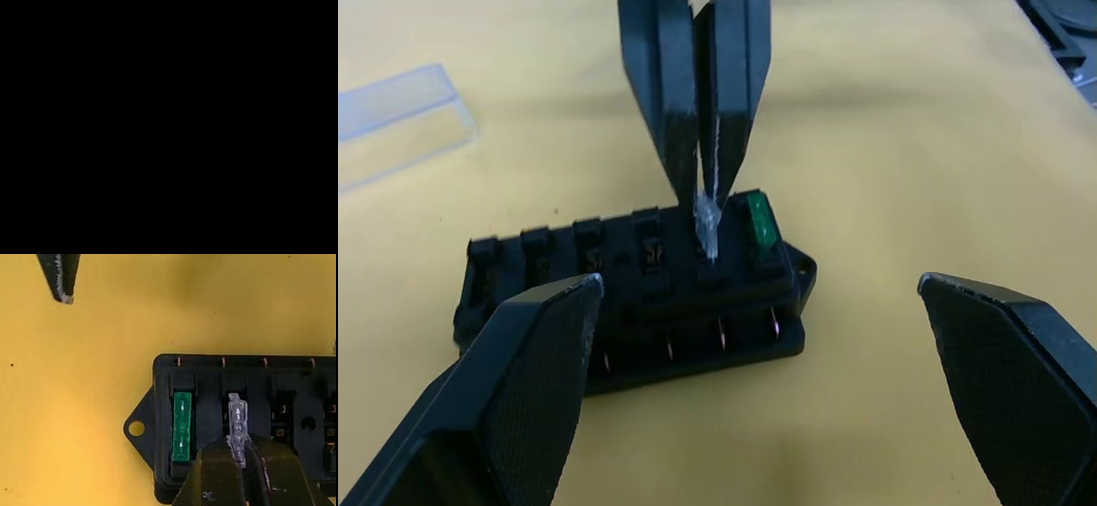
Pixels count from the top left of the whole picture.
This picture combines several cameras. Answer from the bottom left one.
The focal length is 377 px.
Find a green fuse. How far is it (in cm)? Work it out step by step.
Location: (184, 427)
Opposite edges: (180, 463), (182, 392)
Size in the image = √((182 − 180)² + (463 − 392)²) = 71 px
Actual size ≈ 2.0 cm
Depth = focal length × actual size / size in the image = 377 × 2.0 / 71 = 10.6 cm
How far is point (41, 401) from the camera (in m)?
0.127
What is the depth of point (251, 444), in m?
0.098
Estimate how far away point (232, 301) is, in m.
0.140
